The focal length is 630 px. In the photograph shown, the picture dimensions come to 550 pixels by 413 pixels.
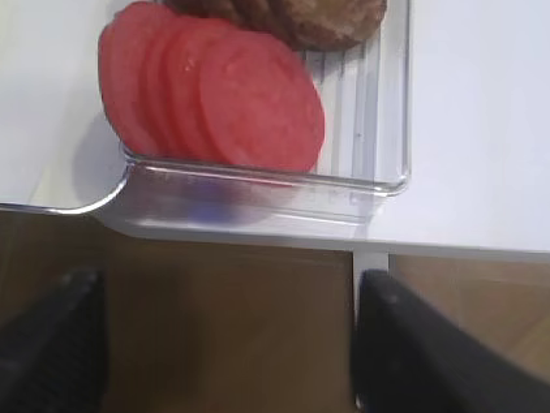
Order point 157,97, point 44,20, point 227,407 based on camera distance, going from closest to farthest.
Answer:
1. point 157,97
2. point 44,20
3. point 227,407

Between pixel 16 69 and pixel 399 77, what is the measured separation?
0.712ft

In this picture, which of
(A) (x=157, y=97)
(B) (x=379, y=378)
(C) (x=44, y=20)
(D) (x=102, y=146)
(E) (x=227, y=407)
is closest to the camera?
(B) (x=379, y=378)

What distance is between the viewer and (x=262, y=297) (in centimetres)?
115.5

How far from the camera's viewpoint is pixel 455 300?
3.773 ft

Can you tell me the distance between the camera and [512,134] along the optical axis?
357 millimetres

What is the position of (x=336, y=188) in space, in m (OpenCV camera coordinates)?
(0.028, -0.008, 0.292)

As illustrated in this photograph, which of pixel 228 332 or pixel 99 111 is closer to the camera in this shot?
pixel 99 111

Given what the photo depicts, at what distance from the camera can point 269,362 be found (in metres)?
1.113

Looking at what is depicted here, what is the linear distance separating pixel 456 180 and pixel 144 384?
86.9cm

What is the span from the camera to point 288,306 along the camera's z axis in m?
1.150

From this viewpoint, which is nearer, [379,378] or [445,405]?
[445,405]

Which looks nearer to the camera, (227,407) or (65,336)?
(65,336)

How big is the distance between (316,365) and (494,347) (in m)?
0.304

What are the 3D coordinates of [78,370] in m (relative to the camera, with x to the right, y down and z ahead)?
(-0.032, 0.027, 0.102)

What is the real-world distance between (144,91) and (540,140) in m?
0.216

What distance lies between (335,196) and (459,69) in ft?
0.385

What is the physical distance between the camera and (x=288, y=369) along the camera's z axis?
43.71 inches

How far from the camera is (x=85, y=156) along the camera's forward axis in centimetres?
33.2

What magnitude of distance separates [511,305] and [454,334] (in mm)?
1134

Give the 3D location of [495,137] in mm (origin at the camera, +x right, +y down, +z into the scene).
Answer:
(120, -38, 355)

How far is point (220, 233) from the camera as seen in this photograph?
32.9cm

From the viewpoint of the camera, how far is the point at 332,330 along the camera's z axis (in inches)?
44.75
